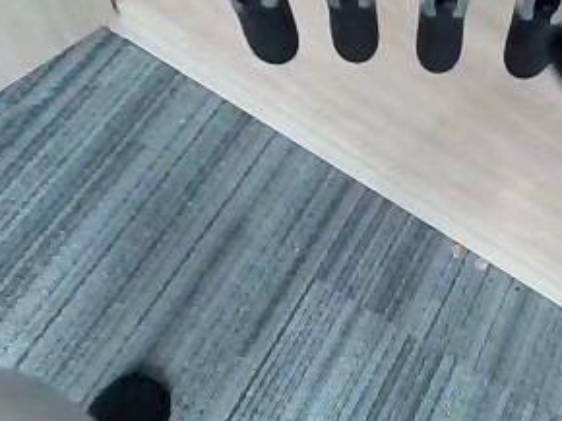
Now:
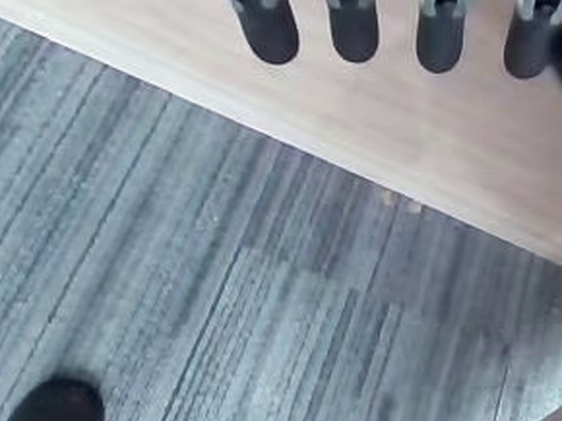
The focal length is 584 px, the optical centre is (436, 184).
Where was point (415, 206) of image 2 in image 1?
[481, 263]
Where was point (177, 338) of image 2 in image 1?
[245, 356]
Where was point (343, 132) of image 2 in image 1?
[423, 185]
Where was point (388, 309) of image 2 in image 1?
[441, 360]
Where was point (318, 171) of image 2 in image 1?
[395, 218]
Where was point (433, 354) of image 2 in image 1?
[479, 412]
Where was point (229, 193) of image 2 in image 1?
[311, 227]
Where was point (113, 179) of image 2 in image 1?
[213, 201]
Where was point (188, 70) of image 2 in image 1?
[294, 113]
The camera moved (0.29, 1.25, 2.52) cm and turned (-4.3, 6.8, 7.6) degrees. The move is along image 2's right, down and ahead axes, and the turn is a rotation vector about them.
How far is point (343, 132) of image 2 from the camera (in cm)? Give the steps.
In image 1: (423, 185)
Lens distortion: small
With the camera's turn undone = (423, 185) rotated by (4.3, -6.8, -7.6) degrees = (351, 147)
Parallax in y = 147 - 132 = 15 px
Pixels from centre = 147 - 184 = -37 px
Depth = (focal length * move down - pixels from centre * move ahead) / parallax = (584 * 1.25 - (-37) * 2.52) / 15 = (730 - (-93.24)) / 15 = 823.24 / 15 = 54.9 cm
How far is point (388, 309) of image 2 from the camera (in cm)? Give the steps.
In image 1: (441, 360)
Lens distortion: small
With the camera's turn undone = (441, 360) rotated by (4.3, -6.8, -7.6) degrees = (392, 316)
Parallax in y = 316 - 309 = 7 px, too small to triangulate
Estimated depth: about 60.3 cm
